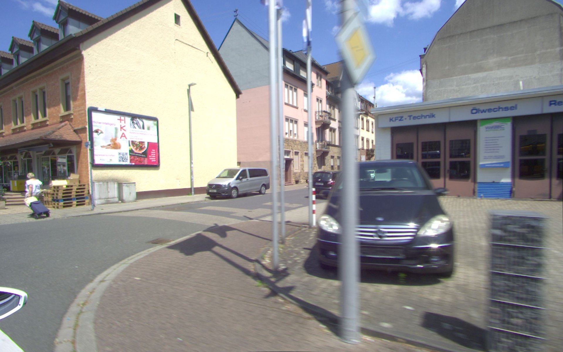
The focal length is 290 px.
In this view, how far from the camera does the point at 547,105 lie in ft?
35.0

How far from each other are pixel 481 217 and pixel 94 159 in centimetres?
1615

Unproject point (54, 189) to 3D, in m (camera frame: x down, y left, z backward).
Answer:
(0.38, 10.65, -13.49)

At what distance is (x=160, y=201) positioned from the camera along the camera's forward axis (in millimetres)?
15854

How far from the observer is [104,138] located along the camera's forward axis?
48.0ft

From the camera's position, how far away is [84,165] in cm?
1443

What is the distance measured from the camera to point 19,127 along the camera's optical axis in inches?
746

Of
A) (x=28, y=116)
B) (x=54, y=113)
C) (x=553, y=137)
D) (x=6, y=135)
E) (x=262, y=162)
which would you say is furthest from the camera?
(x=262, y=162)

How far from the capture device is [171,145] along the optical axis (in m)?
18.1

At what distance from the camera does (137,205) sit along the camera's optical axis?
14255 millimetres

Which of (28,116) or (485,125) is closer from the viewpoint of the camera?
(485,125)

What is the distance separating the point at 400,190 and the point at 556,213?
8.22 metres

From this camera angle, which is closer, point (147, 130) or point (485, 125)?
point (485, 125)

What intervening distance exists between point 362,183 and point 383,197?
184 cm

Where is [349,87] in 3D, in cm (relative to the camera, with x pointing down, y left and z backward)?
(-72, -54, -230)

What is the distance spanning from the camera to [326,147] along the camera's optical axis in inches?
1513

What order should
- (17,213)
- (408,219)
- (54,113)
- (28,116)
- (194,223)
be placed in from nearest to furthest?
(408,219) < (194,223) < (17,213) < (54,113) < (28,116)

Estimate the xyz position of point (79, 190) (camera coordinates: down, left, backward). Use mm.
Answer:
(444, 10090, -14354)

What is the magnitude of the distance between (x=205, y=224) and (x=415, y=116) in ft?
33.5

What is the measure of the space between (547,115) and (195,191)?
18567 millimetres

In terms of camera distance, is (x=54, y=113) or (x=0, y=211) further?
(x=54, y=113)

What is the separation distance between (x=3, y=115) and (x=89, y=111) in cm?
1317

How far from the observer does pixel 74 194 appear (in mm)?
13471
